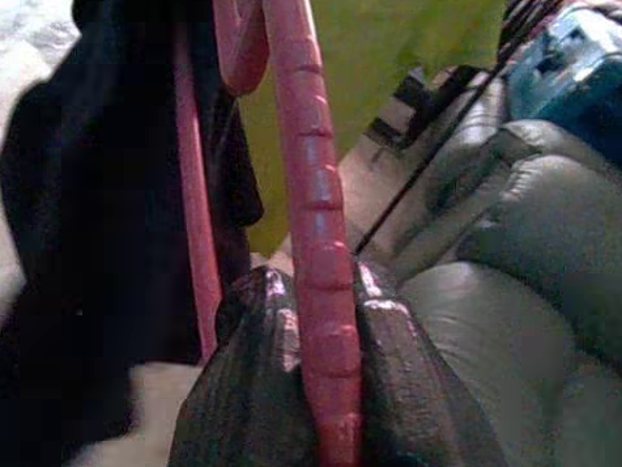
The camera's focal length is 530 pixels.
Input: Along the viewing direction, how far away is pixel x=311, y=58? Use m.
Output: Approx. 0.072 meters
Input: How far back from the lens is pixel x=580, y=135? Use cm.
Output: Approx. 101.7 centimeters
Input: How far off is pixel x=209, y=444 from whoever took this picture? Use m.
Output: Approx. 0.056 meters
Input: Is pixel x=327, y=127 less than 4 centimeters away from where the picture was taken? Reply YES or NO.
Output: NO
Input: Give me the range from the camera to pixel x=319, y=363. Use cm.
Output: Approx. 6.1 centimeters
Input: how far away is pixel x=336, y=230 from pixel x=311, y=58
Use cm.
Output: Approx. 2.5 centimeters
